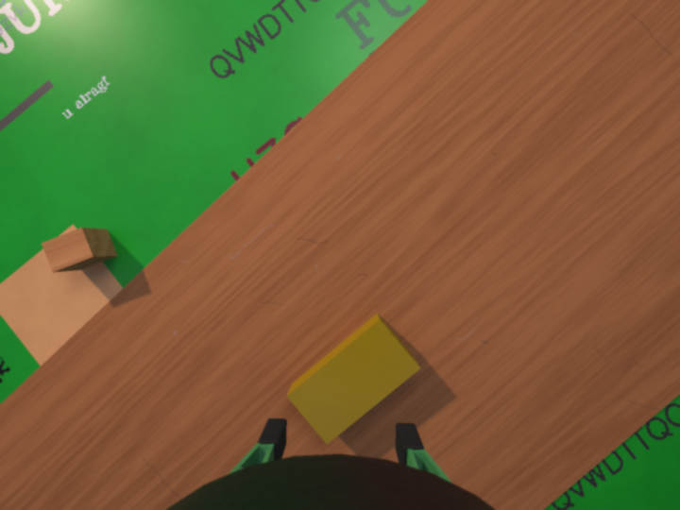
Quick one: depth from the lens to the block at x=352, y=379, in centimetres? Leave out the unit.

20.3

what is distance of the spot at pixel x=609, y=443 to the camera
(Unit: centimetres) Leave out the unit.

21.8

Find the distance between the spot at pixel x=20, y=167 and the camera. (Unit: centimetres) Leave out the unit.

22.8

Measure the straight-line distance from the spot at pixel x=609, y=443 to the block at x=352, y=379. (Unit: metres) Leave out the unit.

0.162

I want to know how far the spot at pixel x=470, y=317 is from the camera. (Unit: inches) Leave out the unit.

8.6

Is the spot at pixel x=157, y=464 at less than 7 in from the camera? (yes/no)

no

